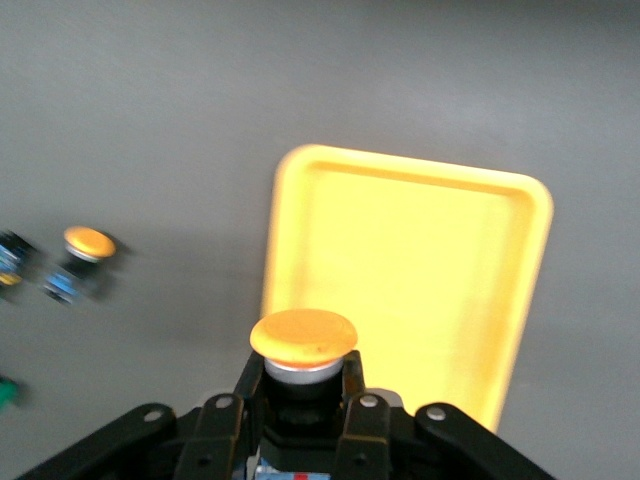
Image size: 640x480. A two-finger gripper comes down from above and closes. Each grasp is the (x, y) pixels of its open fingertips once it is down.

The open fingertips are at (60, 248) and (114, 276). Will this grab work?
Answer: Yes

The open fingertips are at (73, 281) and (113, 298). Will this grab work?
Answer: No

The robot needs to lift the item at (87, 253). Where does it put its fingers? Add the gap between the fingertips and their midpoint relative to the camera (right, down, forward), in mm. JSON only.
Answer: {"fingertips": [[66, 254], [105, 274]], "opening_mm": 47, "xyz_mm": [-260, 25, 422]}

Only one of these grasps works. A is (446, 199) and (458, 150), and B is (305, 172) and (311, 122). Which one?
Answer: A

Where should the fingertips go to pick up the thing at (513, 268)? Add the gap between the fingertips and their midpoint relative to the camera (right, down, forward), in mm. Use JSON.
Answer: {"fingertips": [[429, 204], [436, 140]], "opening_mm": 65, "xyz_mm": [113, -70, 395]}

